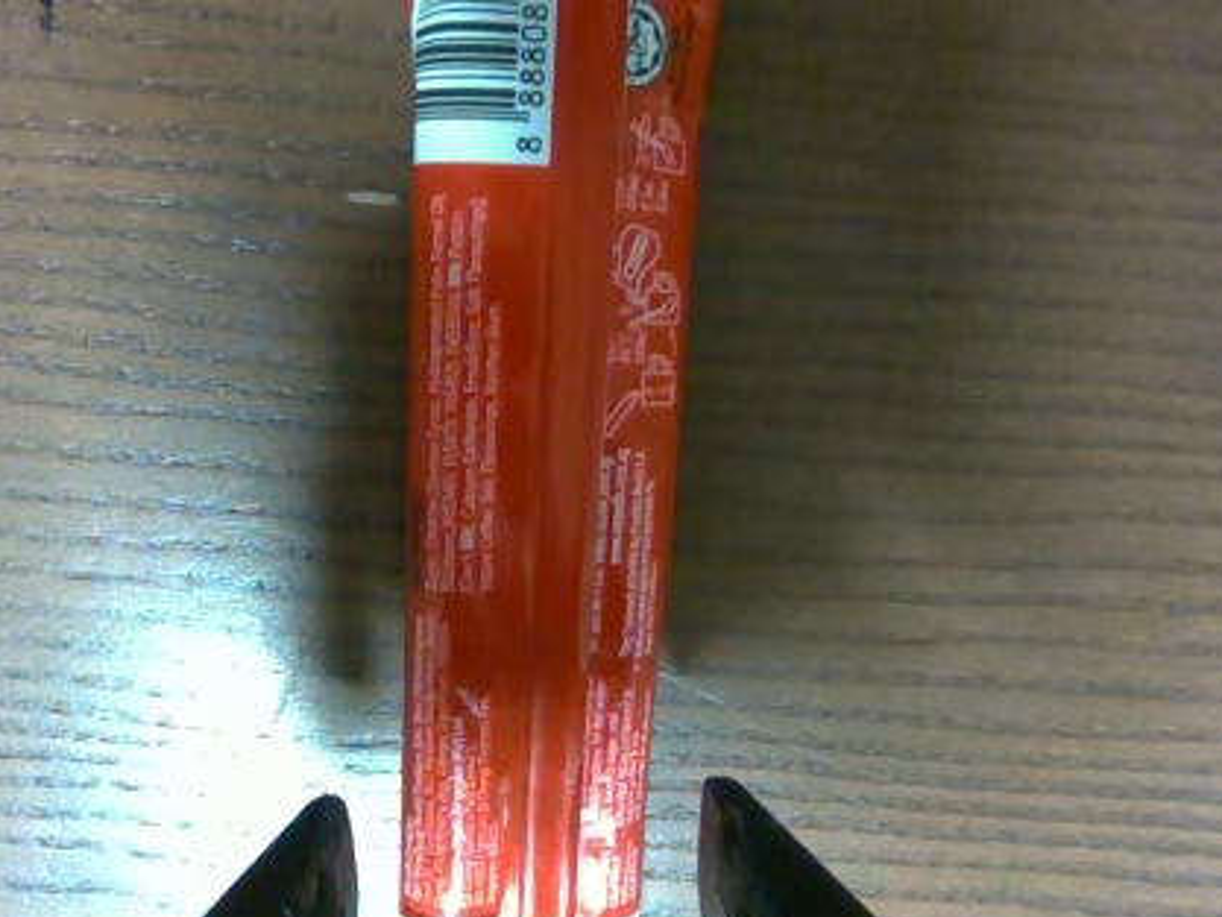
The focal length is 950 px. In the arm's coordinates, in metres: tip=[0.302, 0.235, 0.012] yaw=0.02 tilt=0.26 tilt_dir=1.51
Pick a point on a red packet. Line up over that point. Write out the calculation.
Red packet: at (561, 83)
Where the gripper would land: (501, 854)
Error right in the picture ≈ 0.005 m
Error up in the picture ≈ 0.074 m
Picture right, in the arm's axes = (cos(yaw), sin(yaw)) = (cos(0.02), sin(0.02)) = (1.000, 0.020)
Picture up, in the arm's axes = (-sin(yaw), cos(yaw)) = (-0.020, 1.000)
Move = error right · picture right + error up · picture up = 0.005 · (1.000, 0.020) + 0.074 · (-0.020, 1.000) = (0.004, 0.074) m
Goal = tip + move = (0.302, 0.235) + (0.004, 0.074) = (0.306, 0.309) m
Distance to move = √(0.004² + 0.074²) = 0.074 m
Lined up before moving (within 0.02 m)? 0.074 ≥ 0.02, so no
